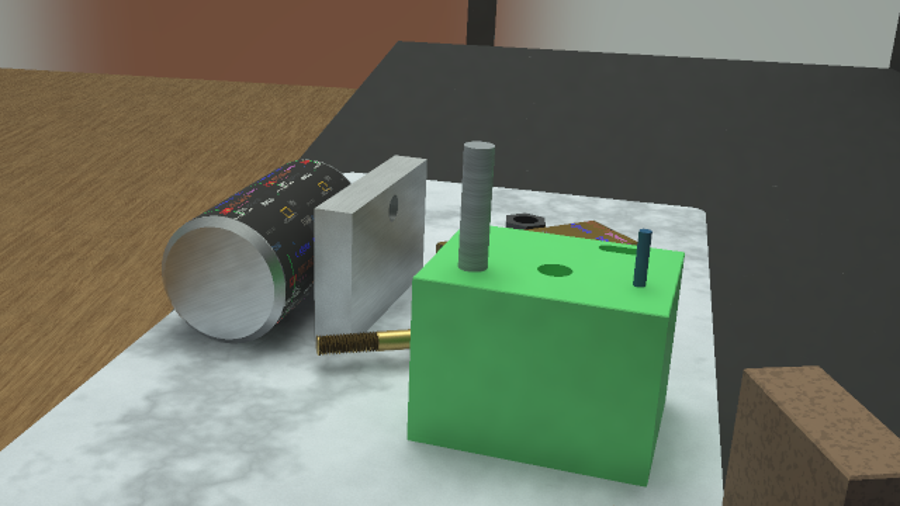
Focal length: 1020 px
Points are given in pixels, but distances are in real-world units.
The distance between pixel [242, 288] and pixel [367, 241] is 7 cm.
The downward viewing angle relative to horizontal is 20 degrees.
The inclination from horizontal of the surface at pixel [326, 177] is 29 degrees.
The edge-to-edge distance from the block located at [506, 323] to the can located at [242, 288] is 8 cm.
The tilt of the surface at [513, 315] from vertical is 0 degrees.
